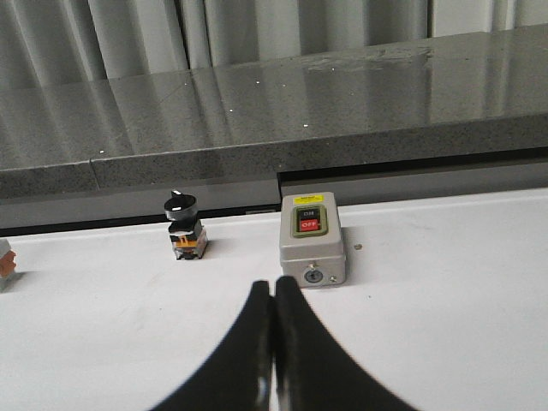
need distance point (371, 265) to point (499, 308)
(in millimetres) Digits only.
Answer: 113
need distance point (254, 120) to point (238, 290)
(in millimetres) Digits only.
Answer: 256
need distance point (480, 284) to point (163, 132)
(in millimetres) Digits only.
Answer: 426
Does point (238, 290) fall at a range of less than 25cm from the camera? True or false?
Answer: False
